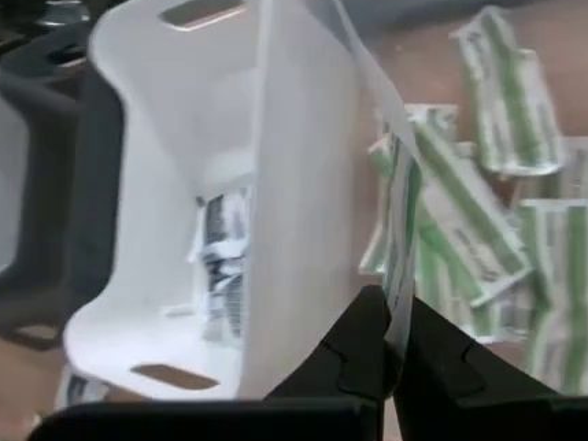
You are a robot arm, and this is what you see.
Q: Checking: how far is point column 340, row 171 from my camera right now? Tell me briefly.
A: 214 mm, roughly.
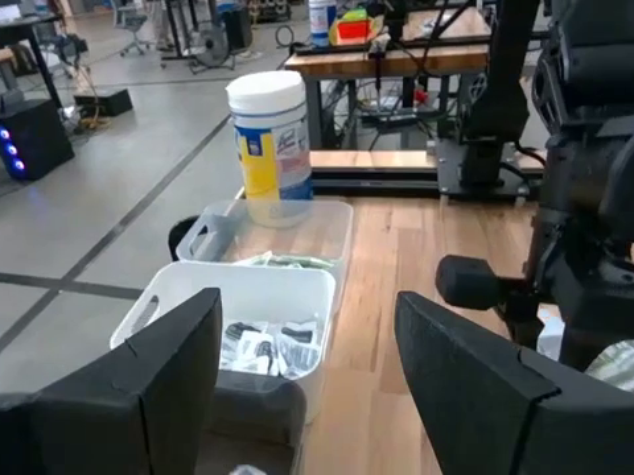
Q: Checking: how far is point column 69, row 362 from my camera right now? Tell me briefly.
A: 1532 mm, roughly.
